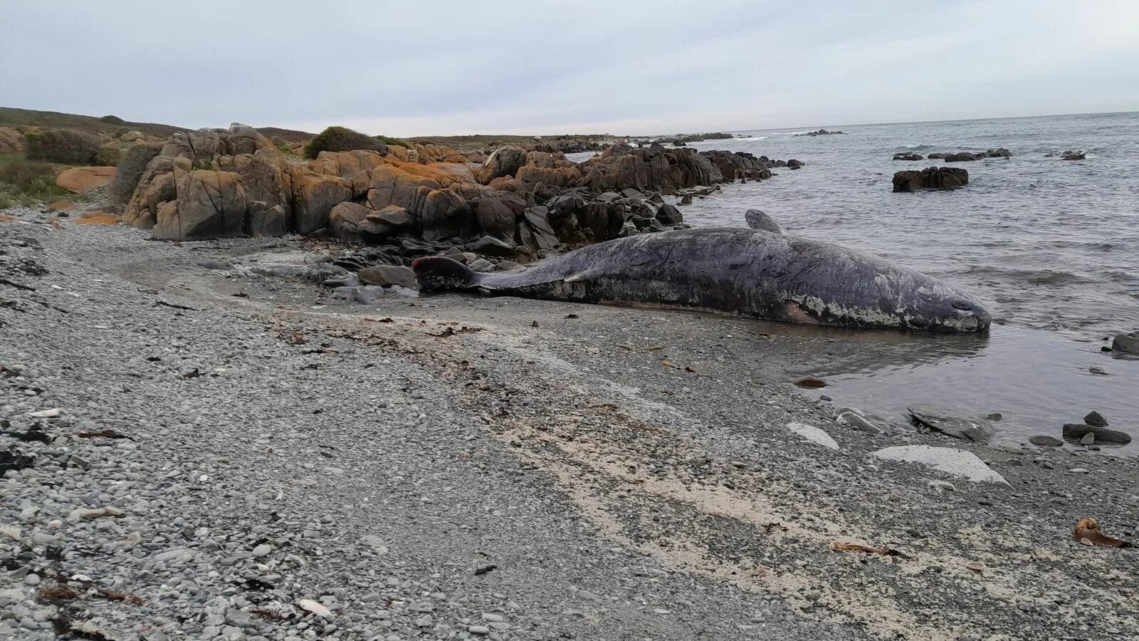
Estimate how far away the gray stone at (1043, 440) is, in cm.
546.9
